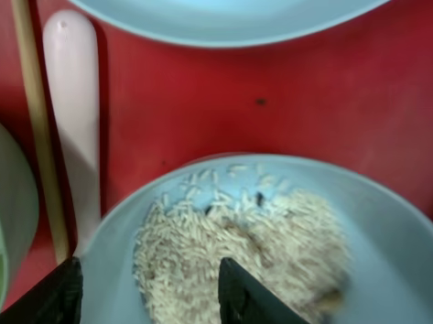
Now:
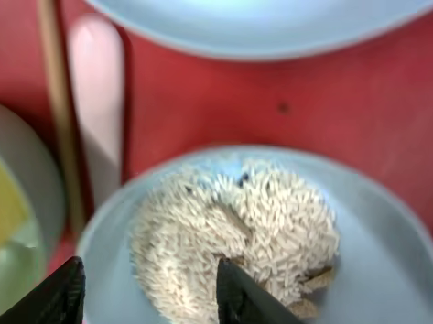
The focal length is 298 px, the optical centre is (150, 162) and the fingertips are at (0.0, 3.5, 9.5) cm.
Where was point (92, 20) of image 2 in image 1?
[67, 15]
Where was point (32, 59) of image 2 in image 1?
[7, 57]
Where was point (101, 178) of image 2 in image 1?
[79, 185]
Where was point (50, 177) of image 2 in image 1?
[25, 181]
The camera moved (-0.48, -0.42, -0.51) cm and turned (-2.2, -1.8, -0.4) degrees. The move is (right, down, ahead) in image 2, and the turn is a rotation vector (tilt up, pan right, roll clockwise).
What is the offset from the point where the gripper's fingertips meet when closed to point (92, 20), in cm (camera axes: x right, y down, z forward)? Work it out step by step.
Match in image 1: (67, 15)
Lens distortion: small
Corrected for the turn = (67, 15) rotated by (2.2, 1.8, 0.4) degrees = (77, 1)
Disparity in y = 1 - 20 = -19 px
Pixels from centre = 1 - 162 = -161 px
Depth = (focal length * move down - pixels from centre * move ahead) / disparity = (298 * (-0.42) - (-161) * (-0.51)) / (-19) = (-125.16 - 82.11) / (-19) = -207.27 / (-19) = 10.9 cm
Right of the camera = (x - centre x) * depth / focal length = (92 - 150) * 10.9 / 298 = -2.1 cm
Down from the camera = (y - centre y) * depth / focal length = (20 - 162) * 10.9 / 298 = -5.2 cm
Offset = (right, down, depth) - fingertips = (-2.1, -5.2, 10.9) - (0.0, 3.5, 9.5) = (-2.1, -8.7, 1.4) cm
Between the fingers? no
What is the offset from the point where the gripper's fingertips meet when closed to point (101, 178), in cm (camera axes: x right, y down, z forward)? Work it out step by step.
Match in image 1: (79, 185)
Lens distortion: small
Corrected for the turn = (79, 185) rotated by (2.2, 1.8, 0.4) degrees = (89, 173)
Disparity in x = 89 - 101 = -12 px
Pixels from centre = 89 - 150 = -61 px
Depth = (focal length * move right - pixels from centre * move ahead) / disparity = (298 * (-0.48) - (-61) * (-0.51)) / (-12) = (-143.04 - 31.11) / (-12) = -174.15 / (-12) = 14.5 cm
Right of the camera = (x - centre x) * depth / focal length = (101 - 150) * 14.5 / 298 = -2.4 cm
Down from the camera = (y - centre y) * depth / focal length = (178 - 162) * 14.5 / 298 = 0.8 cm
Offset = (right, down, depth) - fingertips = (-2.4, 0.8, 14.5) - (0.0, 3.5, 9.5) = (-2.4, -2.7, 5.0) cm
Between the fingers? no
